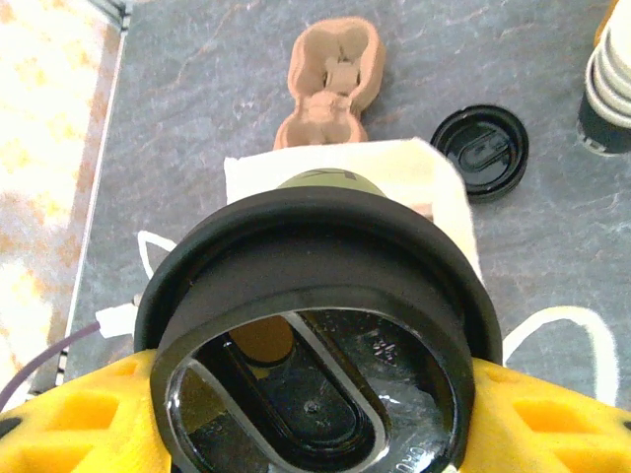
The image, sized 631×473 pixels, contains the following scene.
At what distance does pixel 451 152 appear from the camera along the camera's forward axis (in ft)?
1.280

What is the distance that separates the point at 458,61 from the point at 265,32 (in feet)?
0.953

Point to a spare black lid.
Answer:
(480,150)

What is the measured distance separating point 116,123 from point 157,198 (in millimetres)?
183

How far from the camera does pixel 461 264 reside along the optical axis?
82mm

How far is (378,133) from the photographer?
1.563ft

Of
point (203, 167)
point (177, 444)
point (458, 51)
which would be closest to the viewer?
point (177, 444)

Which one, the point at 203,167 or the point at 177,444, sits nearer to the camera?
the point at 177,444

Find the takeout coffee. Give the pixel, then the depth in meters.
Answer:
(314,297), 0.066 meters

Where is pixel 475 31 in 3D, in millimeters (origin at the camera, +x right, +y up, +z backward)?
(183, 237, -448)

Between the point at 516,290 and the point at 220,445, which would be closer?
the point at 220,445

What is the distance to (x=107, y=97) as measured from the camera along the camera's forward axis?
0.762 m

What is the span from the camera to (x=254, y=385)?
0.282 ft

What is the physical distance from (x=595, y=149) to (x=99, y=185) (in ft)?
2.354

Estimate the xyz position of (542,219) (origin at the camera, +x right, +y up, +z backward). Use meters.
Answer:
(0.228, 0.014, -0.391)

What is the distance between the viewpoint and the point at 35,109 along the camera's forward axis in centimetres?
64.7

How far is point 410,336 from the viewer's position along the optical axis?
74 millimetres

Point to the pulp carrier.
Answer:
[330, 89]

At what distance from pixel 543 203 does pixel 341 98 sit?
24.1cm

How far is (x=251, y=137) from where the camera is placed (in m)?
0.552
